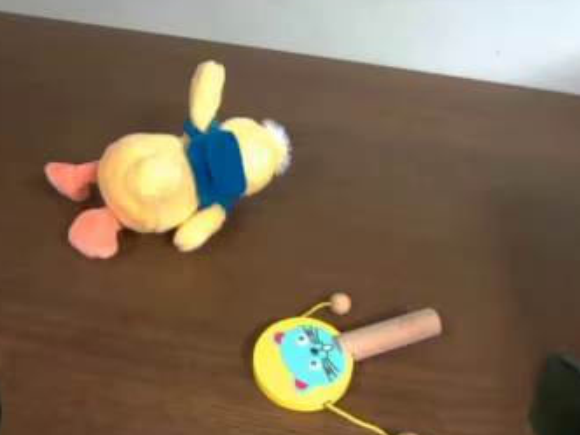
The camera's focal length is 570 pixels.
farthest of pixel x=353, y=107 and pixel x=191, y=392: Pixel x=353, y=107
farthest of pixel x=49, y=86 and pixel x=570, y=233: Pixel x=49, y=86
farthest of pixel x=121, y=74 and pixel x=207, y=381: Pixel x=121, y=74
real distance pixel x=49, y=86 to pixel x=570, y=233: 17.4 in
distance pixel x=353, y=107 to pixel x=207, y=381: 12.6 in
